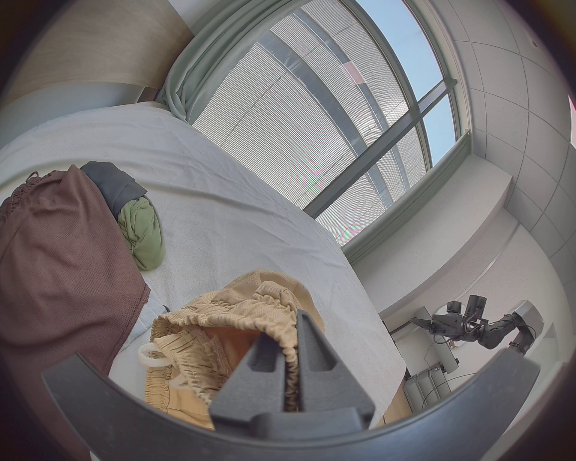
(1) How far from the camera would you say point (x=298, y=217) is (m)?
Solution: roughly 1.131 m
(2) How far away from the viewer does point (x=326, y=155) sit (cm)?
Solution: roughly 128.2 cm
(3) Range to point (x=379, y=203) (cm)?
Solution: roughly 169.3 cm
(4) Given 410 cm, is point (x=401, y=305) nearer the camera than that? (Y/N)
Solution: Y
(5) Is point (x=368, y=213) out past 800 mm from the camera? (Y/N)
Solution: Y
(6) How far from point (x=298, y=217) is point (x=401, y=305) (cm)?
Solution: roughly 206.5 cm
